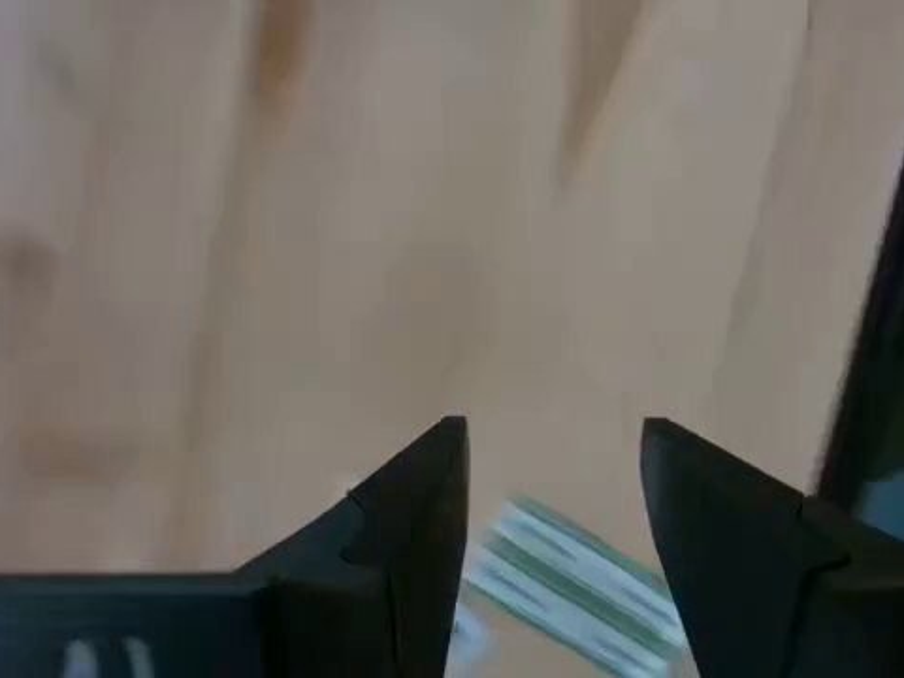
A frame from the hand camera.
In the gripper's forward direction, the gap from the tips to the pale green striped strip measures 3.4 in.
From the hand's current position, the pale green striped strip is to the right.
